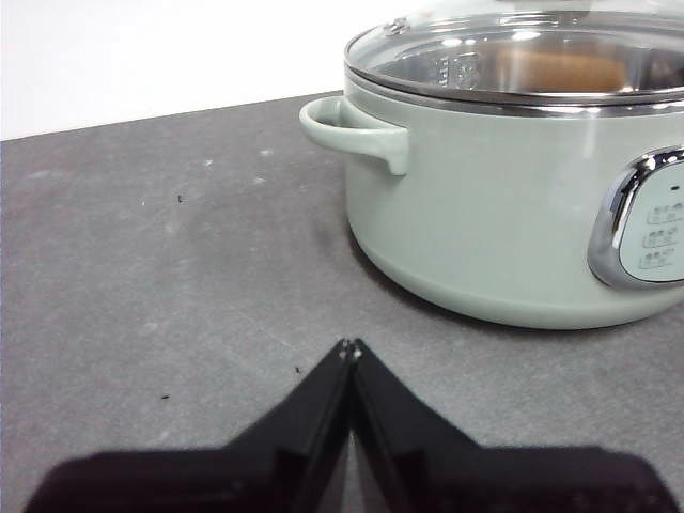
deeper of point x=308, y=355 and point x=311, y=473: point x=308, y=355
point x=440, y=208 depth value (inches): 9.7
point x=144, y=204 z distance from camera (inches): 18.2
